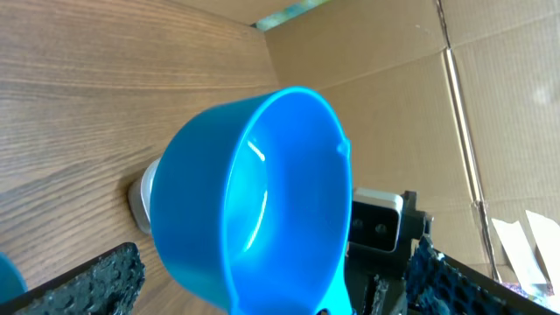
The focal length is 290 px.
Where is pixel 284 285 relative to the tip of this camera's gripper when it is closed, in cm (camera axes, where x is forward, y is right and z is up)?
(3.0, 0.3, -2.3)

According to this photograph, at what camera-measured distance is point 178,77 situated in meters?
0.515

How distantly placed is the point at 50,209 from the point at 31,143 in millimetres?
76

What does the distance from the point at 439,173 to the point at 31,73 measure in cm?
80.4

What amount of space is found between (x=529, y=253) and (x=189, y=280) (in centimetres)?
87.8

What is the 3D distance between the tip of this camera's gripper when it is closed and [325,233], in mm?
52

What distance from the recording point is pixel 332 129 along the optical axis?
129mm

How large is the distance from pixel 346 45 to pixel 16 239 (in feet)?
2.429

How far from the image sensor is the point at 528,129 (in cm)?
61.8

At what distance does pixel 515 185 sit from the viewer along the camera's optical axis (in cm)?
65.2

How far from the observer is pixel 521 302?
60 mm

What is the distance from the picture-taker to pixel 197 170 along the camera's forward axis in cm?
8.5

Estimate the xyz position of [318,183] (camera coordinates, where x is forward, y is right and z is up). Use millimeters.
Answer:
(147, 20, -13)

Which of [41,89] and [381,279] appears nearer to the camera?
[381,279]

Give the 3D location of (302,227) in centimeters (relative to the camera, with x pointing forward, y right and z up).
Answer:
(14.7, 1.1, -3.6)

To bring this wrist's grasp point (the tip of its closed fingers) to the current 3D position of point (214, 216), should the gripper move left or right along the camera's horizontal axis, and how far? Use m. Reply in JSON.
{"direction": "left", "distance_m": 0.017}

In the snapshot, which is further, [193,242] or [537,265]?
[537,265]

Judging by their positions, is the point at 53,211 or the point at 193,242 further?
the point at 53,211

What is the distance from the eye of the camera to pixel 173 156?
96 millimetres

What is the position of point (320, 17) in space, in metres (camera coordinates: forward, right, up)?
(0.759, 0.107, 0.376)

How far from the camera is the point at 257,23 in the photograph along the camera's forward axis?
2.574 ft

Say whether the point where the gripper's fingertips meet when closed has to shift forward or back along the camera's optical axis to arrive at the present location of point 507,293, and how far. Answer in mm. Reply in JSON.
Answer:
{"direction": "back", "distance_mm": 32}

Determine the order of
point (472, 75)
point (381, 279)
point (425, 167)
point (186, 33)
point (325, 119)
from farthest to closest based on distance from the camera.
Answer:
point (425, 167)
point (472, 75)
point (186, 33)
point (381, 279)
point (325, 119)

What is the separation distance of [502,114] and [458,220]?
0.280 m

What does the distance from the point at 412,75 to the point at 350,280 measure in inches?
24.51

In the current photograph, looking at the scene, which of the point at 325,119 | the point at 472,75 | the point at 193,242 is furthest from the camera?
the point at 472,75

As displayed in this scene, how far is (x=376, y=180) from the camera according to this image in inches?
31.11
